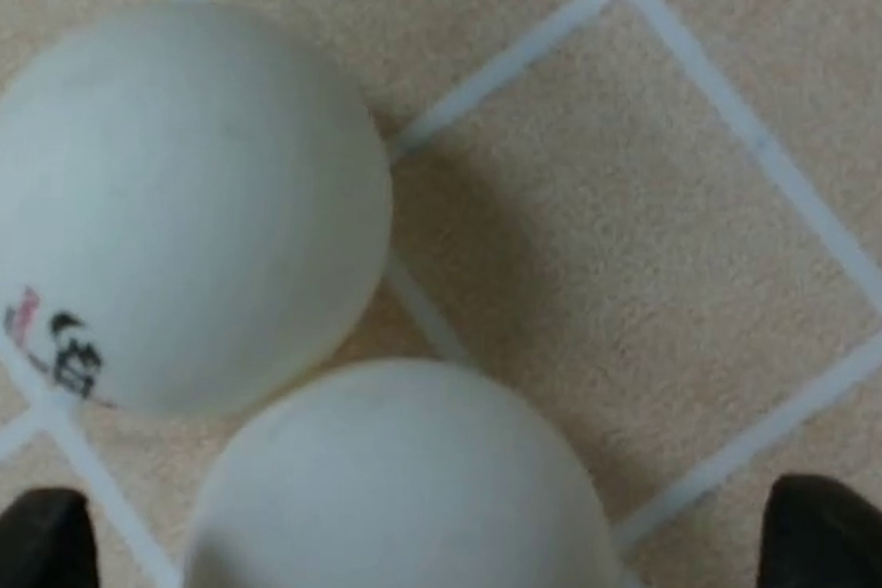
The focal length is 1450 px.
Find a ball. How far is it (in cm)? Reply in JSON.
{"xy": [398, 558], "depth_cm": 11.9}
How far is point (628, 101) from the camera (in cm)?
15.7
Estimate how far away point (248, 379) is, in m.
0.128
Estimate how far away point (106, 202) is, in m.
0.122
